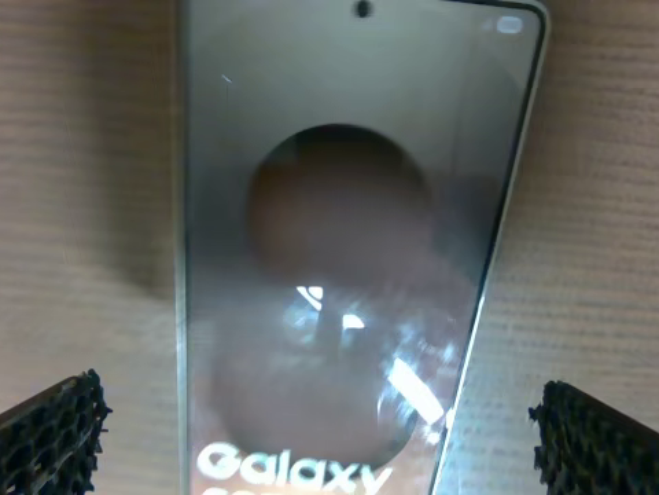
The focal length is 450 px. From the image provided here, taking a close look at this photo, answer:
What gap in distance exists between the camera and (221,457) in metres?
0.13

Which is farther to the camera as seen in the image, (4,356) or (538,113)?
(4,356)

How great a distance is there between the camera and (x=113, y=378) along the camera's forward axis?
0.437ft

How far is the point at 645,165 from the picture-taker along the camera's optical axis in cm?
11.0

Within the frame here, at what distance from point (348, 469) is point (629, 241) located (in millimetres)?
101

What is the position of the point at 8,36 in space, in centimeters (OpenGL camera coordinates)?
(-7.4, 4.9, -10.2)

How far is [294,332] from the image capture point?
0.381ft

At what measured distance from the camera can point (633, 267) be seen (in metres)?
0.12

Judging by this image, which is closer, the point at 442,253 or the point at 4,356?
the point at 442,253

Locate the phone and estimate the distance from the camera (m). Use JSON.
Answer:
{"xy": [341, 234], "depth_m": 0.107}

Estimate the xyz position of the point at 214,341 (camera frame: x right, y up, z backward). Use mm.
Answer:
(-30, -25, -118)

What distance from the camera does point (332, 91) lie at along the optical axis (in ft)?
0.31

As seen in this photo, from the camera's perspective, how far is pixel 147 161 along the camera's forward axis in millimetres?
112

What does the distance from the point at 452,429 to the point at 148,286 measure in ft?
0.33

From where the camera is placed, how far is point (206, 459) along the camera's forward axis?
13.2 cm

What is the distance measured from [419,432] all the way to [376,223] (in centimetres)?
6.4

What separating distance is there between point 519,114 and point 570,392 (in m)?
0.06
